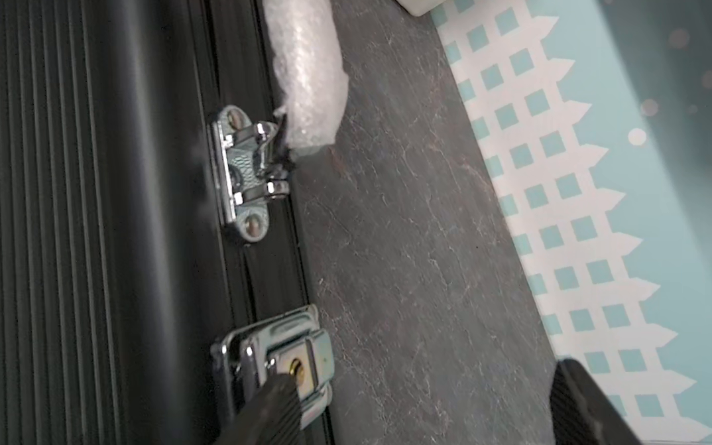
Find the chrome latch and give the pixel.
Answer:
(285, 361)

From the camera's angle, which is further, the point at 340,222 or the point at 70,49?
the point at 340,222

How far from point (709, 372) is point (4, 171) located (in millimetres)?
711

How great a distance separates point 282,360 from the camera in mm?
123

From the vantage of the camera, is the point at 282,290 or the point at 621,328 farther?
the point at 621,328

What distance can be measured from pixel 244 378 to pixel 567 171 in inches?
23.35

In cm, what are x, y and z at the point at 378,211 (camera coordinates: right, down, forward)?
(2.6, -1.3, 46.5)

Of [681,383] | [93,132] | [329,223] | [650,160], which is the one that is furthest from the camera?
[681,383]

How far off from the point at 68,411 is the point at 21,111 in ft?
0.224

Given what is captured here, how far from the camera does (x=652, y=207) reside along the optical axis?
53.5 cm

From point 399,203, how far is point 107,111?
0.389m

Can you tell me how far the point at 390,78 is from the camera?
528mm

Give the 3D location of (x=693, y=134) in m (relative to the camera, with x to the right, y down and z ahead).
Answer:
(0.411, -0.099, 0.481)

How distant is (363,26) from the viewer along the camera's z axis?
1.683 feet

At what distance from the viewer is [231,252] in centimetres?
12.3

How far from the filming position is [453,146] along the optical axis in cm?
58.6

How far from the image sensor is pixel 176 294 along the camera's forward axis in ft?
0.364

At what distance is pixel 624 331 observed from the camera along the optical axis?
1.979ft
